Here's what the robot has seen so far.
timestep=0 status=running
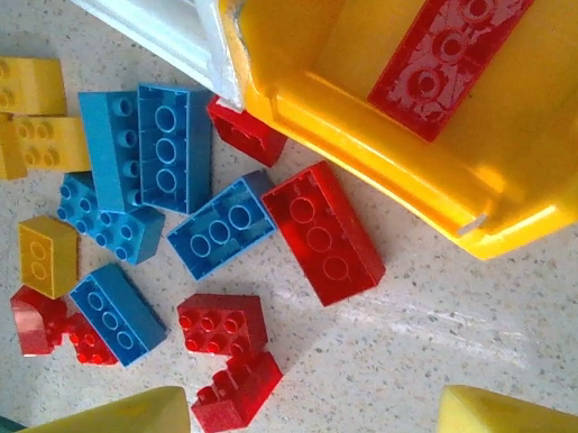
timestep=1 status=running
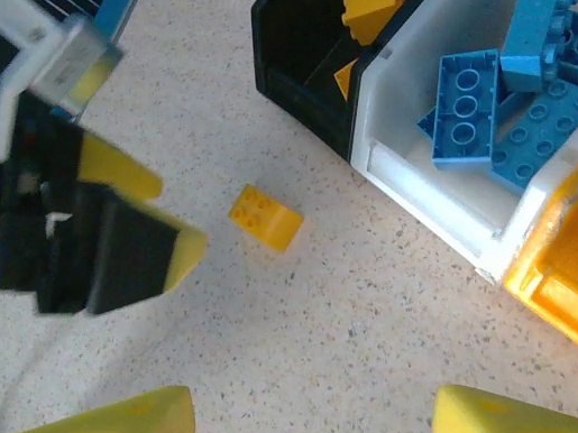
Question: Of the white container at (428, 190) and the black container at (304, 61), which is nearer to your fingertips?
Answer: The white container

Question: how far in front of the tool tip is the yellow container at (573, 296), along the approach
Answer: 9.7cm

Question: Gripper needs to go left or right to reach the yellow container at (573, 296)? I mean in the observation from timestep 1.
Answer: Right

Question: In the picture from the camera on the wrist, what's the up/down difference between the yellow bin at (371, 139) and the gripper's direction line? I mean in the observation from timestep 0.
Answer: Up by 3.4cm

